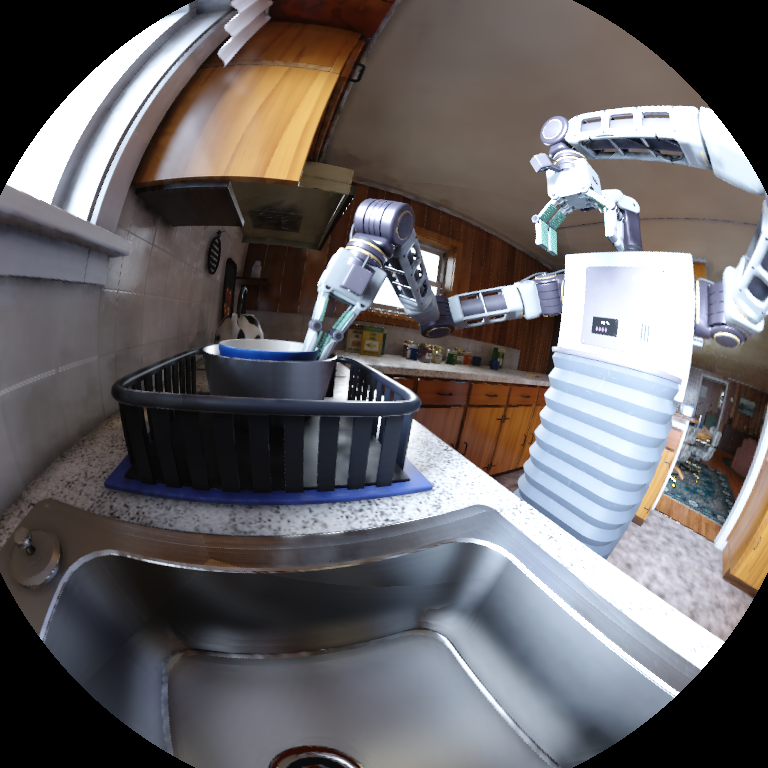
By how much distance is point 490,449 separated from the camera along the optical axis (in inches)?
69.94

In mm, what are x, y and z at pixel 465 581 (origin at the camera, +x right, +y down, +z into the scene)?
(85, 205, 203)

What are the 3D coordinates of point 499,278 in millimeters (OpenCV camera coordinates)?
(1113, -1017, 2173)

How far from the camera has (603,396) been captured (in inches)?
13.72

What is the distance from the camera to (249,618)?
0.14 m

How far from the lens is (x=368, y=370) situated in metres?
0.43

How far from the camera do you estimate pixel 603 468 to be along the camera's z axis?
13.04 inches

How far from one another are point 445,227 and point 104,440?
7.681 feet

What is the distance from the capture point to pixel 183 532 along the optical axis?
0.14m

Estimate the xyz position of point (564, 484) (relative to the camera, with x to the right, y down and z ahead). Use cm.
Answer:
(37.2, 20.7, 41.2)

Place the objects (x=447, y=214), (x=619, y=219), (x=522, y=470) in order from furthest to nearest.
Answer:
(x=522, y=470)
(x=447, y=214)
(x=619, y=219)

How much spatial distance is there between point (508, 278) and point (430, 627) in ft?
8.82

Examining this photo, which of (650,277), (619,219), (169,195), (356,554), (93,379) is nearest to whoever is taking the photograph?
(356,554)

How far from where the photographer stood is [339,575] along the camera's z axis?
16.3 centimetres

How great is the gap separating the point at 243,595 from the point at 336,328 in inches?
13.49

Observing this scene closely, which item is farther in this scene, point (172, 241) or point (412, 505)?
point (172, 241)

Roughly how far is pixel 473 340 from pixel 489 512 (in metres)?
2.15

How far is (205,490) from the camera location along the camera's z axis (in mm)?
196

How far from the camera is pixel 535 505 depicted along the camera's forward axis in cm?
46.5

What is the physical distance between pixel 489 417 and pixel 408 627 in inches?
63.98

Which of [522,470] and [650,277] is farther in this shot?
[522,470]

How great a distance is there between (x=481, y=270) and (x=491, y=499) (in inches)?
89.77

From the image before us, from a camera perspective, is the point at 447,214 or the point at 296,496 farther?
the point at 447,214
